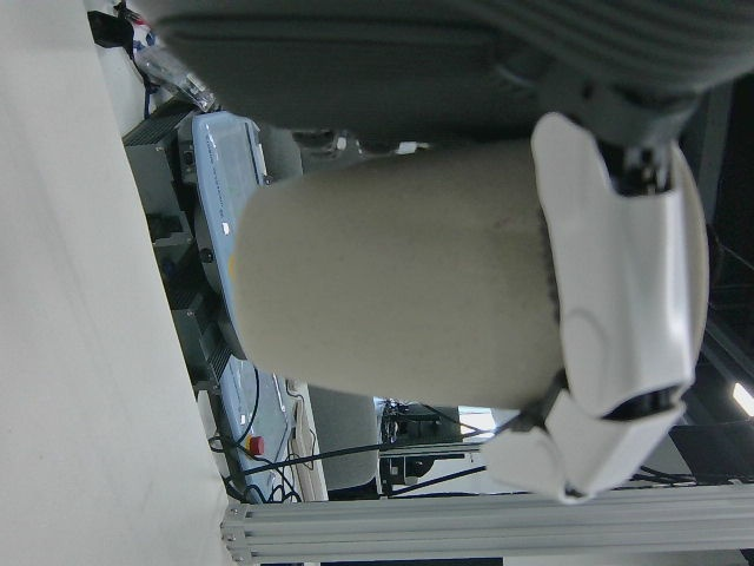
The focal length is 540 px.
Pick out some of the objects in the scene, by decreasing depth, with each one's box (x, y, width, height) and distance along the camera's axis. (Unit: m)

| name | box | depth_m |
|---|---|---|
| red emergency stop button | [246, 436, 19, 20] | 0.827 |
| clear plastic bag | [134, 45, 82, 67] | 0.648 |
| aluminum profile beam | [221, 485, 533, 79] | 0.550 |

